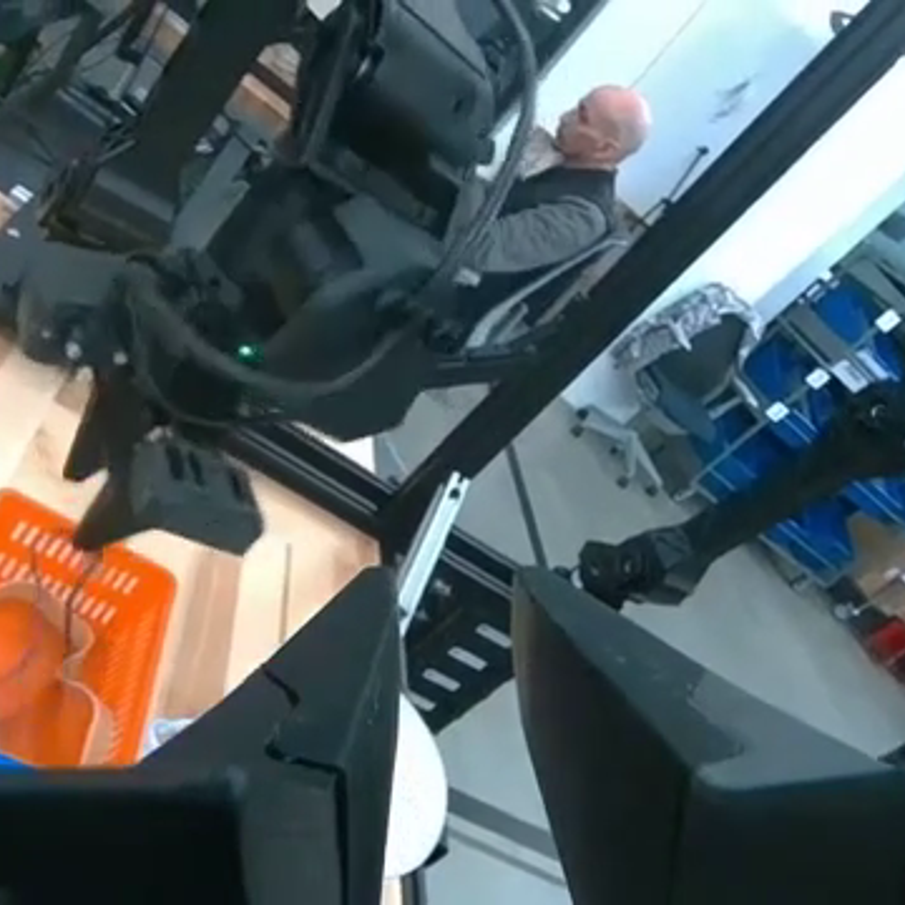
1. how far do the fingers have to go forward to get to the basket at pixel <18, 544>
Approx. 321 mm.
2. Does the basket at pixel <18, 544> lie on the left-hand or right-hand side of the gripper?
Left.
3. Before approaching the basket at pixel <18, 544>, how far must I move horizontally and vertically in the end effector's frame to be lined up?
Left: 223 mm, down: 148 mm.
